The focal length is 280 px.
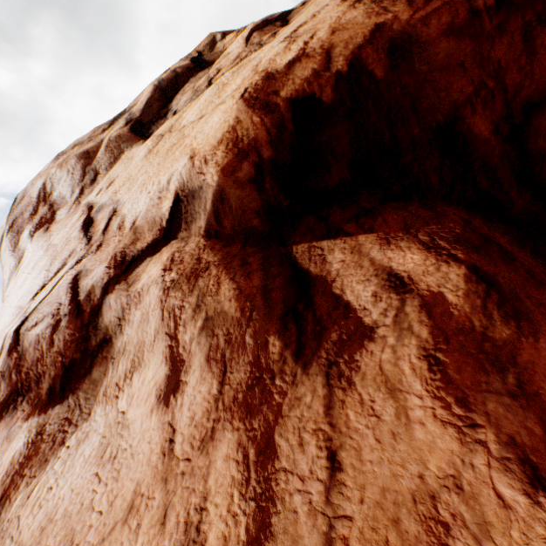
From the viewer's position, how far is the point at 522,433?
159cm

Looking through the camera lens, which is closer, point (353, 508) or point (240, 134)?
point (353, 508)

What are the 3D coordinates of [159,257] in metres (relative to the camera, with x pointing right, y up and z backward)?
(-1.47, 0.20, -3.61)

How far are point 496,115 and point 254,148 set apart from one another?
9.38ft

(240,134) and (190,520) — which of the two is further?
(240,134)

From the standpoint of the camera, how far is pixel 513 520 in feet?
4.41

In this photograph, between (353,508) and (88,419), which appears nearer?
(353,508)

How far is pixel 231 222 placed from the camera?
3353mm

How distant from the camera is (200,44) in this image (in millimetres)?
9764

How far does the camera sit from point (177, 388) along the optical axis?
261 centimetres

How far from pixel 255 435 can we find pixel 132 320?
2144 mm

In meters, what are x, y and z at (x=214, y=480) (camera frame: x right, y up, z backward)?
(-0.42, -1.49, -2.00)

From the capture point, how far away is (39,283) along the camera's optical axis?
5239 millimetres

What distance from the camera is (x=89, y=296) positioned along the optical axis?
383 cm

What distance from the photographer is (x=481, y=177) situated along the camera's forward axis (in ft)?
10.4

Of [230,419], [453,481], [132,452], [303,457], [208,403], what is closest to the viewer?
[453,481]

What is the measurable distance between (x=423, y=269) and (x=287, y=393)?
152cm

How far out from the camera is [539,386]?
177 centimetres

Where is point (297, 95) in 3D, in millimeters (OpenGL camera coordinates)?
(295, 2093, -3305)

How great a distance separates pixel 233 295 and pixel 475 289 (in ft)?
6.61

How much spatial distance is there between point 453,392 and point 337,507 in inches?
39.5

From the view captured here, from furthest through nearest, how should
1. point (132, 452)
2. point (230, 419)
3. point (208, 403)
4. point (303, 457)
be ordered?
point (132, 452), point (208, 403), point (230, 419), point (303, 457)

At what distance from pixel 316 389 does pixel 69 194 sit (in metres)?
9.11
